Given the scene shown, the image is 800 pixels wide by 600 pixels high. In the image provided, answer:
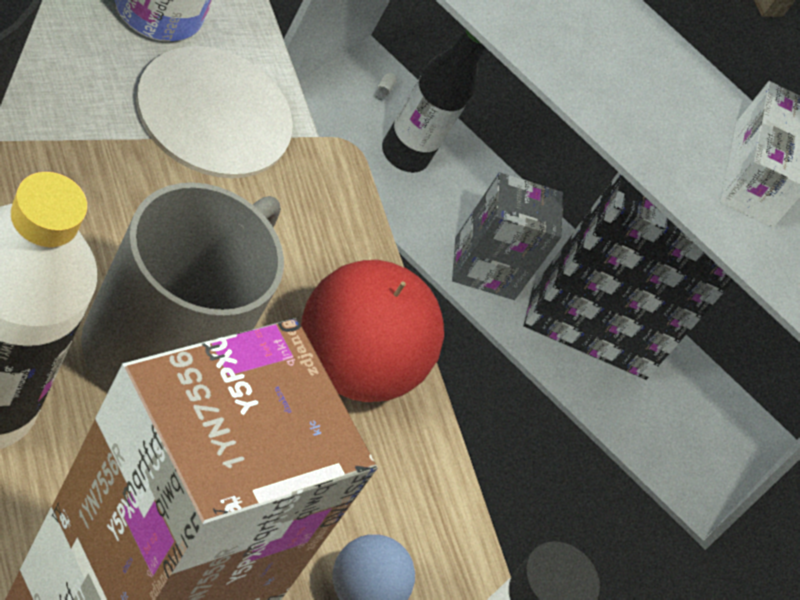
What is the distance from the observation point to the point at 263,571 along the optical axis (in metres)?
0.84

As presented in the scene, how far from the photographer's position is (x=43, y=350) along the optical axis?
917 mm

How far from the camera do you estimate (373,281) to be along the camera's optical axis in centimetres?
103.9

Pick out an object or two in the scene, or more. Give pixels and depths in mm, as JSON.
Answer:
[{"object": "ball", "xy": [373, 570], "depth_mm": 979}, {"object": "mug", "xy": [194, 265], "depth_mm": 1046}]

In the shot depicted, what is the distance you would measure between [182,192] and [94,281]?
95 millimetres

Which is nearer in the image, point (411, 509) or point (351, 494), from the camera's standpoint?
point (351, 494)

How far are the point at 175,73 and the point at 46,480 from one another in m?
0.27

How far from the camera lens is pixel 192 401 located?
0.78 meters

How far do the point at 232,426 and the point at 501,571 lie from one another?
0.997 ft

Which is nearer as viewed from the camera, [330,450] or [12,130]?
[330,450]

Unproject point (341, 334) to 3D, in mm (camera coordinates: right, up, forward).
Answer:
(-29, -17, 1030)

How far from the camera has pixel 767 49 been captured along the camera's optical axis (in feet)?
9.03

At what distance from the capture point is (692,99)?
2.14 metres

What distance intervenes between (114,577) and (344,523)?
218 mm

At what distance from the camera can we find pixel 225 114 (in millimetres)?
1148

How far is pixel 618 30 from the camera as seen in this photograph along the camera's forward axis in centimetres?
215.7

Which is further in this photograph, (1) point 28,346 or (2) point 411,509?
(2) point 411,509

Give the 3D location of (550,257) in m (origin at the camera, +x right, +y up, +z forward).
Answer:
(0.173, 0.049, 2.386)
